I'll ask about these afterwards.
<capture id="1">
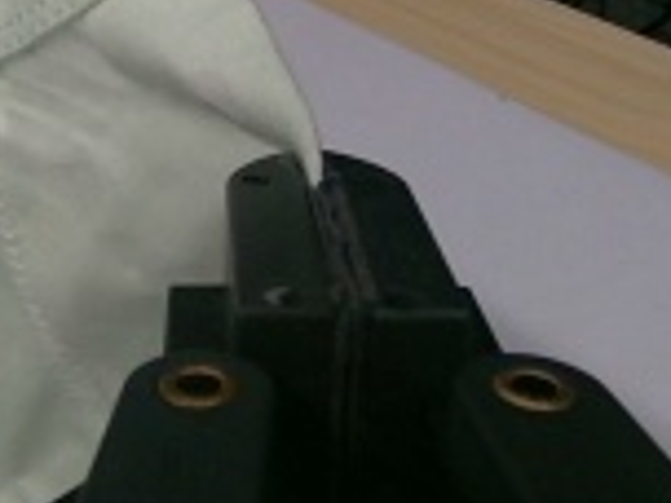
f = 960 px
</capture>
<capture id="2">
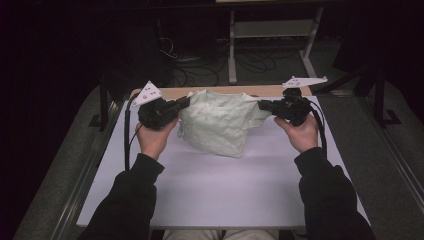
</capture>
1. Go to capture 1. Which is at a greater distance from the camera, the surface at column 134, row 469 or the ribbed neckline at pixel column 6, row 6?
the ribbed neckline at pixel column 6, row 6
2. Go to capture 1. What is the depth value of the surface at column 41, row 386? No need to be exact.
about 6 in
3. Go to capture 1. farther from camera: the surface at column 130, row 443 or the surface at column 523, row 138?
the surface at column 523, row 138
